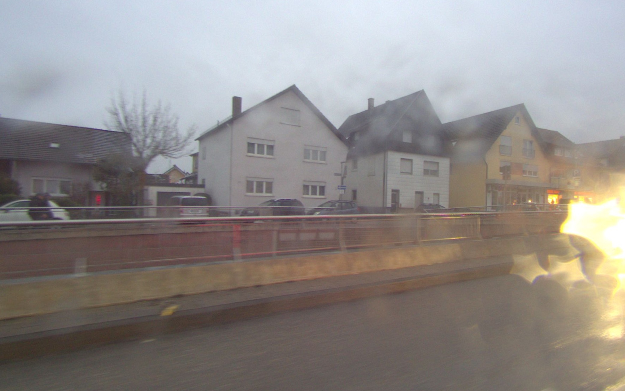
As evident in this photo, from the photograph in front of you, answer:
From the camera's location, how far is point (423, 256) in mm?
7212

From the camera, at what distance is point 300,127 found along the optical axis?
2781cm

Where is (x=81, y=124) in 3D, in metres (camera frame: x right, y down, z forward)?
(-21.62, -6.36, 33.35)

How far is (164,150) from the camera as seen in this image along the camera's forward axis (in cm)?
1480

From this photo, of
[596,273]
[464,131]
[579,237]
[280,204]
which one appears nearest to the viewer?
[596,273]

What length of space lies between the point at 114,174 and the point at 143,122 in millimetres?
15116

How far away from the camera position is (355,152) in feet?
125

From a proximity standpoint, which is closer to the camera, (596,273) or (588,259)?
(596,273)

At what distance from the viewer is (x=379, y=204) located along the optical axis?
1353 inches

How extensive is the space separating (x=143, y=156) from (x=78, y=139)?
22.0m

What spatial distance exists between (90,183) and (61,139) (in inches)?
169

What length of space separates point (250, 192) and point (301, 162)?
4891 mm

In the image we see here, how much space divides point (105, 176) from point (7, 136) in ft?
28.3

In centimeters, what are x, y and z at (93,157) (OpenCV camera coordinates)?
(-1812, -299, 2945)

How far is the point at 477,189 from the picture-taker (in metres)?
38.6

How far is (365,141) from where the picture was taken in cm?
3584

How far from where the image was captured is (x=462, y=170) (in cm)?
4057

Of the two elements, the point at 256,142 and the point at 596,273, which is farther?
the point at 256,142

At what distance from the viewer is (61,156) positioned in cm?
2799

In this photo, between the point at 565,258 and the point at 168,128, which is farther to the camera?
the point at 168,128

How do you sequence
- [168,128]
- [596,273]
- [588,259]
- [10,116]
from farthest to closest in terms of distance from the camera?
[10,116], [168,128], [588,259], [596,273]

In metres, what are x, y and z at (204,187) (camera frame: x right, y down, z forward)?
(-9.44, -0.68, 30.73)

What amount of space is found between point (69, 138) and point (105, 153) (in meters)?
3.51
